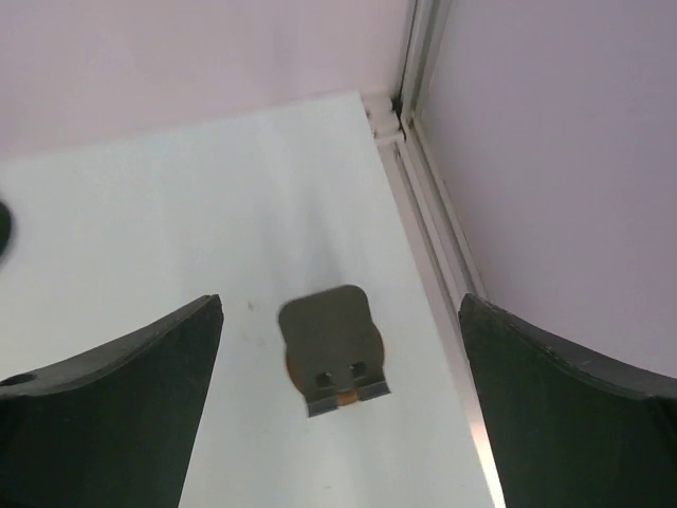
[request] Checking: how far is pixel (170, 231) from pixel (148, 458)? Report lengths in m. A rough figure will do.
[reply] approximately 0.37 metres
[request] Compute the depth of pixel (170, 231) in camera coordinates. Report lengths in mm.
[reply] approximately 435 millimetres
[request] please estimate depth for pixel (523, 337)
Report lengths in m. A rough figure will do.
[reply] approximately 0.10 metres
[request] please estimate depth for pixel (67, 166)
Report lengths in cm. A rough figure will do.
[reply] approximately 46 centimetres
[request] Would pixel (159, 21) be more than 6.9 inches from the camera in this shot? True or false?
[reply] true
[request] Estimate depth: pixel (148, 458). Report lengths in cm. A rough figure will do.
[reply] approximately 10 centimetres
